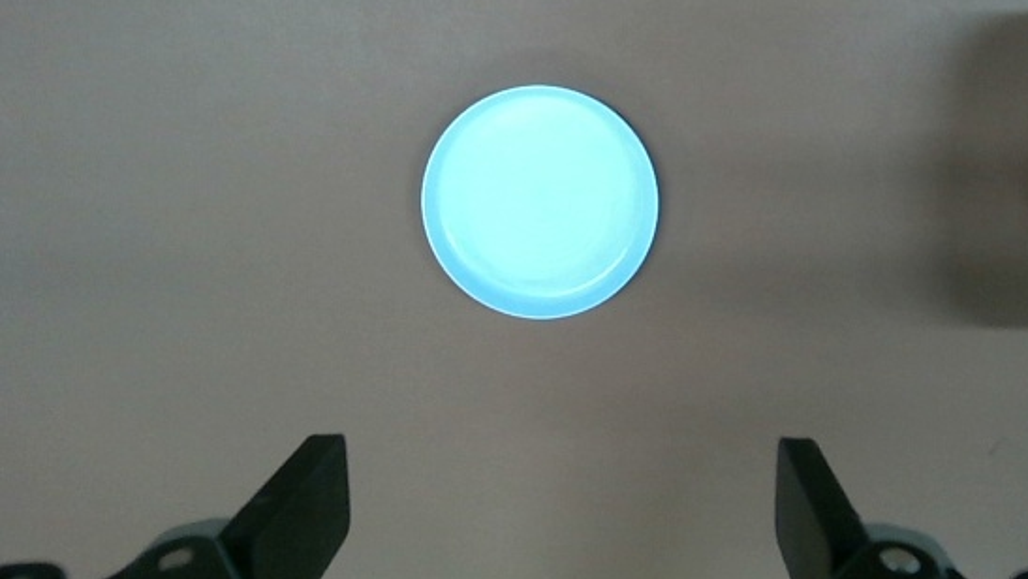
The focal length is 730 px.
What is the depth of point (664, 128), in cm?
58.3
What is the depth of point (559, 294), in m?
0.60
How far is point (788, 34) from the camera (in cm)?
57.1
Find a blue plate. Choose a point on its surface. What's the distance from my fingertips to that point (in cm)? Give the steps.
Where the fingertips would meet: at (561, 479), depth ≈ 16.4 cm
Blue plate: at (540, 196), depth ≈ 58.9 cm
Forward = object depth − fingertip depth = 58.9 − 16.4 = 42.5 cm
Right of the fingertips ≈ -4.4 cm
Down from the fingertips ≈ -6.8 cm
Total distance = √(forward² + right² + down²) = √(42.5² + (-4.4)² + (-6.8)²) = 43.3 cm
